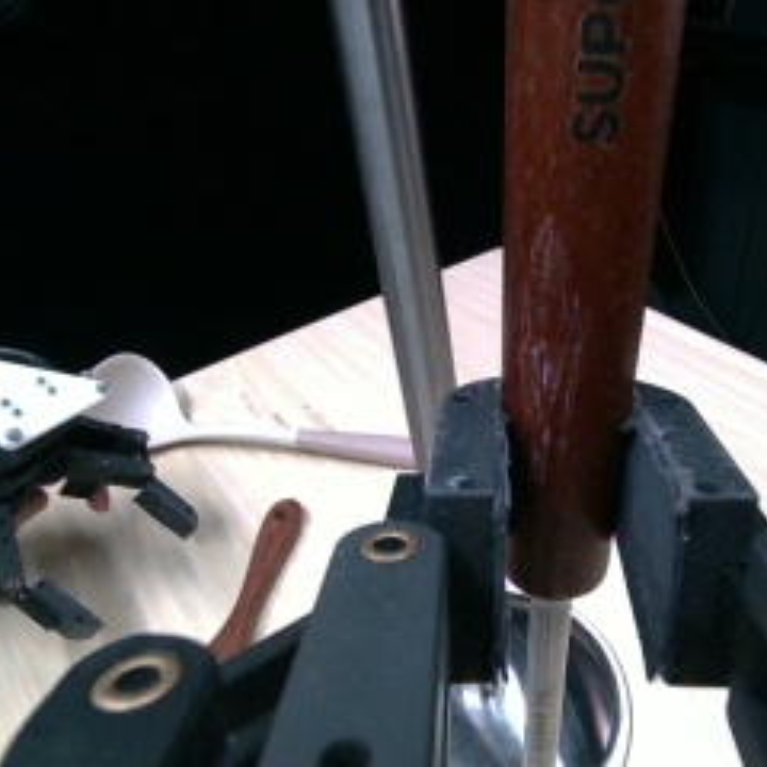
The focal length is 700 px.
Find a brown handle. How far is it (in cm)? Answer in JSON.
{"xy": [592, 52], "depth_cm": 6.9}
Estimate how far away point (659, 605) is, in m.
0.079
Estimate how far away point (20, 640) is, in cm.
40.4
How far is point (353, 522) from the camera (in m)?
0.458
